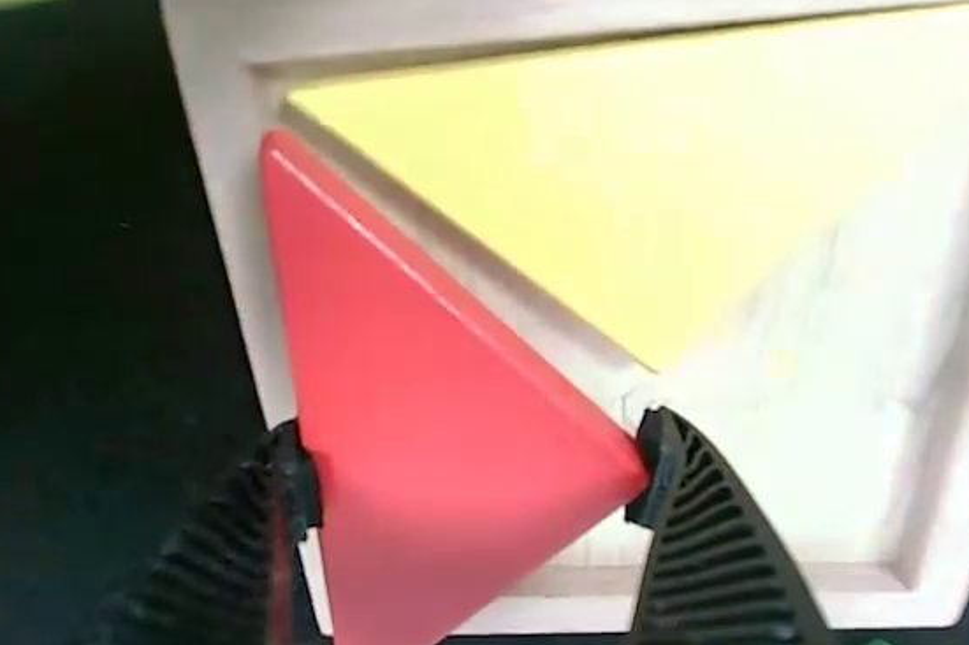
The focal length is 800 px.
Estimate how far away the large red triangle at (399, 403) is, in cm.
11.6
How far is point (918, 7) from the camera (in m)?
0.11
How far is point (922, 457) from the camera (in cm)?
14.9
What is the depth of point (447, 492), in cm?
11.9
